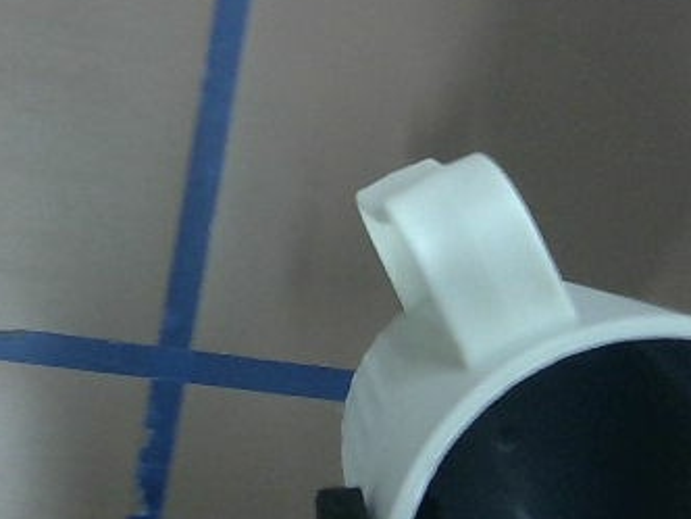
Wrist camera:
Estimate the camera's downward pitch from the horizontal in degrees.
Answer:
78 degrees
